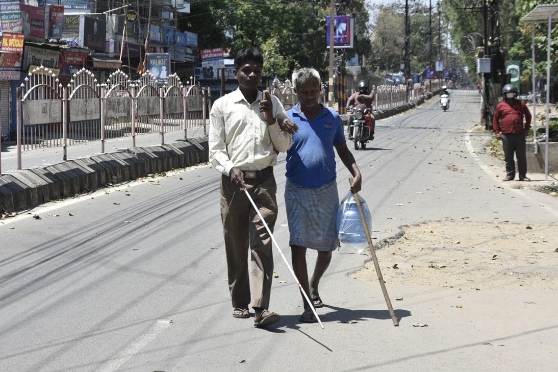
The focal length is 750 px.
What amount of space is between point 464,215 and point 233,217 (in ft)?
18.5

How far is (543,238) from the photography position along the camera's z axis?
840 centimetres

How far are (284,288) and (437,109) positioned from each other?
54.3 meters

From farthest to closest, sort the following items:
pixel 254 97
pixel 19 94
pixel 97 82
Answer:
1. pixel 97 82
2. pixel 19 94
3. pixel 254 97

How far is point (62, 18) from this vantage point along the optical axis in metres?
32.4

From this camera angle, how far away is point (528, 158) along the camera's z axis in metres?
15.1

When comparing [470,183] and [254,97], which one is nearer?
[254,97]

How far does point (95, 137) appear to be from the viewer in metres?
14.5

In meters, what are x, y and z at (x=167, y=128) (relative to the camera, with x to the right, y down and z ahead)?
(-2.55, -1.31, 17.05)

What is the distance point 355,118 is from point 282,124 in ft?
50.8

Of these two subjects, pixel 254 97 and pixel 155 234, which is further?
pixel 155 234

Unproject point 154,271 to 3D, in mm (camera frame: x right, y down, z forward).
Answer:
(-1141, 784, 6835)

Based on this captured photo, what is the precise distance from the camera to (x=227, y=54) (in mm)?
61762

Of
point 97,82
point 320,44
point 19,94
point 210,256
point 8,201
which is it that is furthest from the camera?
point 320,44

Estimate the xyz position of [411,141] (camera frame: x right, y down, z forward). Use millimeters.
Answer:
(4366, -1458, 24629)

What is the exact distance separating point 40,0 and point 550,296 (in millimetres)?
34848

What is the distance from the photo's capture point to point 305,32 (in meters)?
57.6

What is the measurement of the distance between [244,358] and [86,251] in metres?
3.57

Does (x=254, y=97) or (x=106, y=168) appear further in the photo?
(x=106, y=168)

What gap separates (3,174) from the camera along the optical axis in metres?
10.2

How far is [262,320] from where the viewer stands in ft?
16.6

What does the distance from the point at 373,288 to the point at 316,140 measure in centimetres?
169

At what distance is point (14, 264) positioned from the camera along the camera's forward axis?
279 inches
